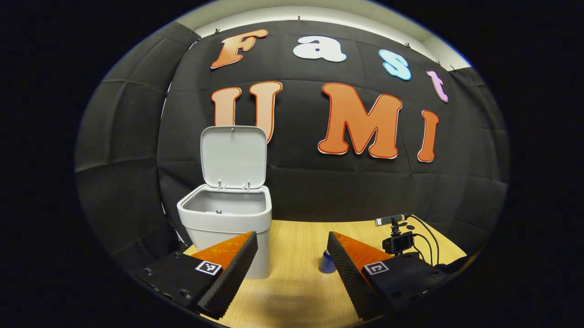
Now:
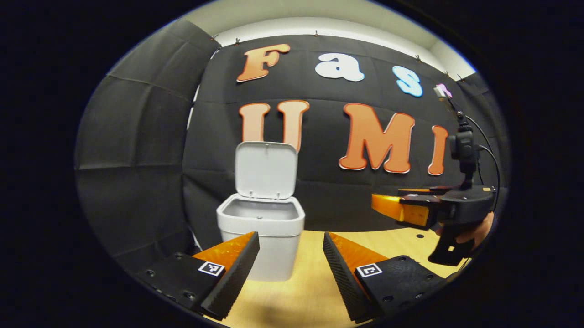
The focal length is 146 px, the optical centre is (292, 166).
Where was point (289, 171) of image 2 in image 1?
[259, 156]
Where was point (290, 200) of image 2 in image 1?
[262, 189]
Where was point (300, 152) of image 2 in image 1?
[273, 136]
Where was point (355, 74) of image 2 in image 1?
[336, 55]
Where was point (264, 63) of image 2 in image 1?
[240, 48]
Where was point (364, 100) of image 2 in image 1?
[345, 80]
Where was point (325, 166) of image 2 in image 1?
[302, 150]
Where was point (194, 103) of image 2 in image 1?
[167, 94]
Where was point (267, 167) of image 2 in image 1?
[234, 154]
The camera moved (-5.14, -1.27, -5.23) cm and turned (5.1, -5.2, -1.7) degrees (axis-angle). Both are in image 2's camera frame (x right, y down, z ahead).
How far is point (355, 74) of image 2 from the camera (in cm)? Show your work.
Match in image 1: (336, 55)
Lens distortion: too large to triangulate
Estimated depth ~ 52.9 cm
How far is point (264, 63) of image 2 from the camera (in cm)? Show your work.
Match in image 1: (240, 48)
Lens distortion: too large to triangulate
Estimated depth ~ 61.9 cm
